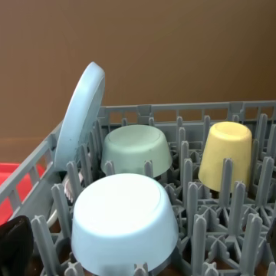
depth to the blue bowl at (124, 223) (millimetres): 231
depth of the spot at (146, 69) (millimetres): 581
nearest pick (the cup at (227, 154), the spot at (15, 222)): spot at (15, 222)
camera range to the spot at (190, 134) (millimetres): 534
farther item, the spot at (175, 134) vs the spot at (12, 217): spot at (175, 134)
